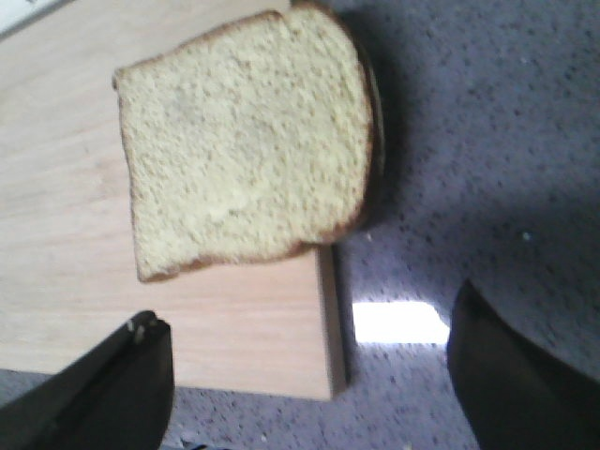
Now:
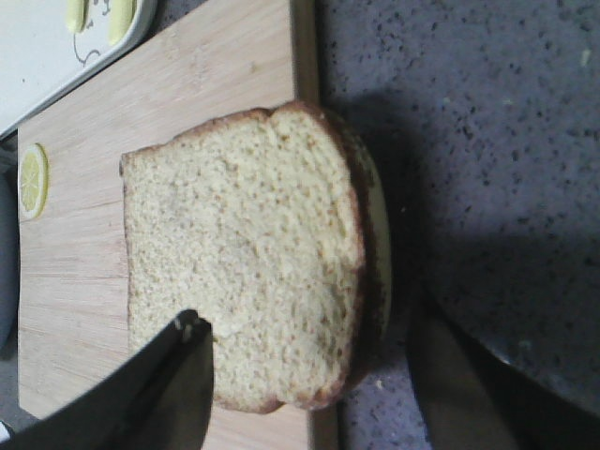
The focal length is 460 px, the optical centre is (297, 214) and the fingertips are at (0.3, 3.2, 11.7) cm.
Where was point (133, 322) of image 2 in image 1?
[138, 221]
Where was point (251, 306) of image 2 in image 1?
[271, 173]
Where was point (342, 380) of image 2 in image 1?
[358, 209]
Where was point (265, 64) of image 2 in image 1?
out of view
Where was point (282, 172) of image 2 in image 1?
[296, 60]
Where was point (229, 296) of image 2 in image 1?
[248, 171]
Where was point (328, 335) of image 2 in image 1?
[343, 179]
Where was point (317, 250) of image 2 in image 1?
[331, 116]
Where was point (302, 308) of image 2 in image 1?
[319, 164]
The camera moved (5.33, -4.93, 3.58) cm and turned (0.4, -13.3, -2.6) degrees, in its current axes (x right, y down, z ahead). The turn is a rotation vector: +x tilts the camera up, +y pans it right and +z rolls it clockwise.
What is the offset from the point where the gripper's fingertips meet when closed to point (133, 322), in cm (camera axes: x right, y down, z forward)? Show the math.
Same point in image 1: (138, 221)
Lens distortion: small
With the camera's turn undone = (138, 221) rotated by (-0.4, 13.3, 2.6) degrees = (250, 219)
Parallax in x = 250 − 133 = 117 px
Pixels from centre = 250 − 297 = -47 px
Depth = (focal length × move right − pixels from centre × move ahead) ÷ parallax = (460 × 5.33 − (-47) × 3.58) ÷ 117 = (2451.8 − (-168.26)) ÷ 117 = 2620.06 ÷ 117 = 22.4 cm
Right of the camera = (x − centre x) × depth ÷ focal length = (133 − 297) × 22.4 ÷ 460 = -8.0 cm
Down from the camera = (y − centre y) × depth ÷ focal length = (322 − 214) × 22.4 ÷ 460 = 5.3 cm
From the fingertips = (right, down, depth) − fingertips = (-8.0, 5.3, 22.4) − (0.3, 3.2, 11.7) = (-8.3, 2.1, 10.7) cm
Between the fingers? no
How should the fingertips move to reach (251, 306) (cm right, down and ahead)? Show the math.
Same point in image 1: (271, 173)
Lens distortion: small
With the camera's turn undone = (271, 173) rotated by (-0.4, 13.3, 2.6) degrees = (380, 177)
Parallax in x = 380 − 251 = 129 px
Pixels from centre = 380 − 297 = 83 px
Depth = (focal length × move right − pixels from centre × move ahead) ÷ parallax = (460 × 5.33 − 83 × 3.58) ÷ 129 = (2451.8 − 297.14) ÷ 129 = 2154.66 ÷ 129 = 16.7 cm
Right of the camera = (x − centre x) × depth ÷ focal length = (251 − 297) × 16.7 ÷ 460 = -1.7 cm
Down from the camera = (y − centre y) × depth ÷ focal length = (306 − 214) × 16.7 ÷ 460 = 3.3 cm
From the fingertips = (right, down, depth) − fingertips = (-1.7, 3.3, 16.7) − (0.3, 3.2, 11.7) = (-2.0, 0.1, 5.0) cm
Between the fingers? no
